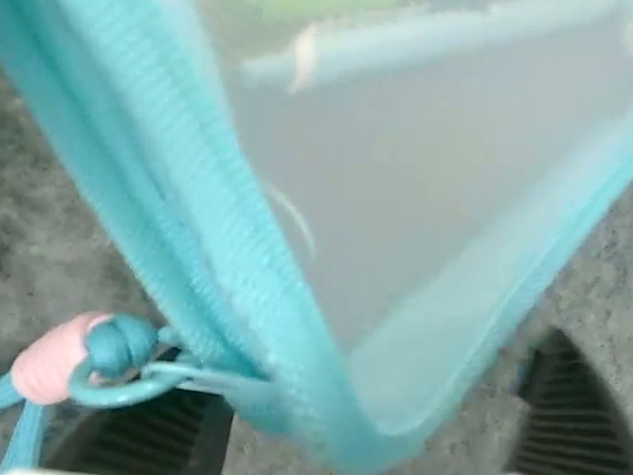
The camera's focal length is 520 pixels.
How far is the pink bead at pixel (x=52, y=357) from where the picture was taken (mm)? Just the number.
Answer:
115
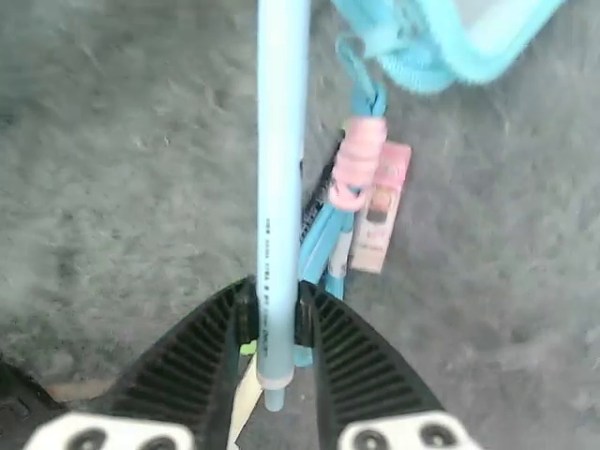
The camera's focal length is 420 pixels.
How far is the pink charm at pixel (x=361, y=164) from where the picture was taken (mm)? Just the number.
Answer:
167
